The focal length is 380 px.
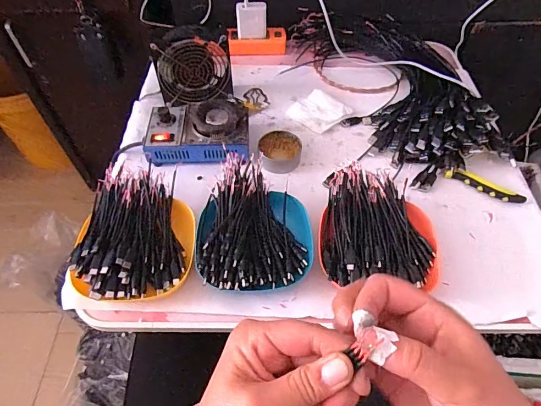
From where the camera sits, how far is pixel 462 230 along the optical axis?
0.496 metres

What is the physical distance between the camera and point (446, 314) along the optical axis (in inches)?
9.09

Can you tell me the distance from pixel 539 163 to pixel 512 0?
42.5 centimetres

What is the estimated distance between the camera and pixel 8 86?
3.601ft

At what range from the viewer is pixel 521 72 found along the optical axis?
85.6cm

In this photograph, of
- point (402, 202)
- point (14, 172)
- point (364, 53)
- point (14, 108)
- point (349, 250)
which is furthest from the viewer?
point (14, 172)

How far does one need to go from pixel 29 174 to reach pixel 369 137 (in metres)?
1.341

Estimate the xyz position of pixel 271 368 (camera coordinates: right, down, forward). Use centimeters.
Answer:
(0.0, 10.0, 22.6)

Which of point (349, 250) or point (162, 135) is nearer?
point (349, 250)

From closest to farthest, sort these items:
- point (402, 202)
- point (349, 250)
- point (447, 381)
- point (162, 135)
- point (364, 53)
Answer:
1. point (447, 381)
2. point (349, 250)
3. point (402, 202)
4. point (162, 135)
5. point (364, 53)

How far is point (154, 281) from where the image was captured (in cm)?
42.7

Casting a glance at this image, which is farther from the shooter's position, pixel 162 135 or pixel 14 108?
pixel 14 108

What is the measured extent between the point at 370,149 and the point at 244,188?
0.216 metres

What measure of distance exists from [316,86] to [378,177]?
26.2 cm

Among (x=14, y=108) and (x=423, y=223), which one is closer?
(x=423, y=223)

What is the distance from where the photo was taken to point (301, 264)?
441 millimetres

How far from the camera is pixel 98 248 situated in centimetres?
42.2

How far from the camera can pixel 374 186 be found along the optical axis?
47.8 centimetres

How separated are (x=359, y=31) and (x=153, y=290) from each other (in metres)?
0.595

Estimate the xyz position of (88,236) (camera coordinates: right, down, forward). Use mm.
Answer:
(-215, 40, 442)

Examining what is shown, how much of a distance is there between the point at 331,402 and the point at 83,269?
31.6 centimetres

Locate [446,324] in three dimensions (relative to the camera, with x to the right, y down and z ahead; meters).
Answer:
(0.106, 0.073, 0.227)

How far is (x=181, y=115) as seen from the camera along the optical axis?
0.567 meters
